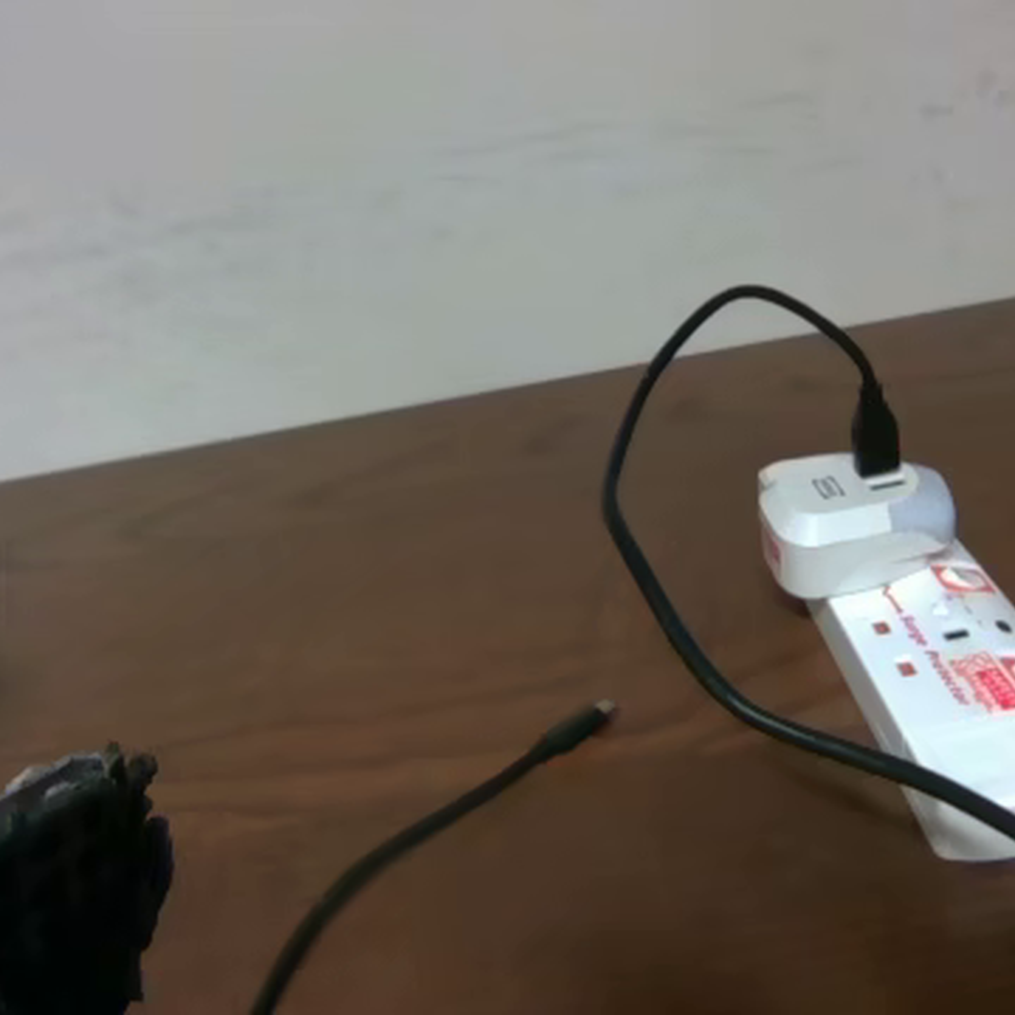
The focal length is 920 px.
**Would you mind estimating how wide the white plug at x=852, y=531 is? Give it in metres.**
0.069 meters

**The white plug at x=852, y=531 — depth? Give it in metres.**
0.330 meters

